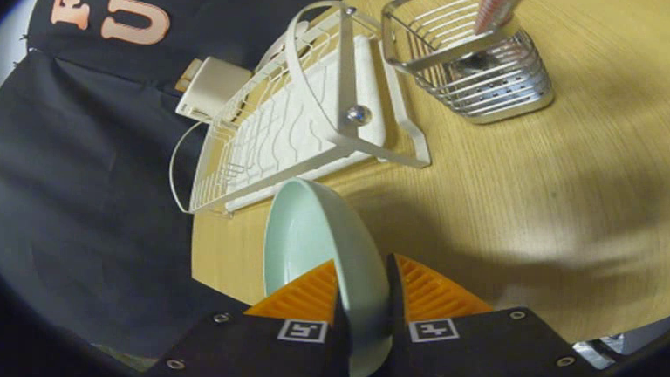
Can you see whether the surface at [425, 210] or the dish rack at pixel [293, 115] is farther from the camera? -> the dish rack at pixel [293, 115]
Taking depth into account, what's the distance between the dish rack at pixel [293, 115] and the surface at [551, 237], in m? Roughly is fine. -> 0.37 m
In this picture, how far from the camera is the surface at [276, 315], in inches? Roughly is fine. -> 4 in
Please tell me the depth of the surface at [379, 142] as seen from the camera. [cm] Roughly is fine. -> 27 cm
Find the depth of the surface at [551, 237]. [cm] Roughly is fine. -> 17 cm
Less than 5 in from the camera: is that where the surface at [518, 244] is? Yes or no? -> no
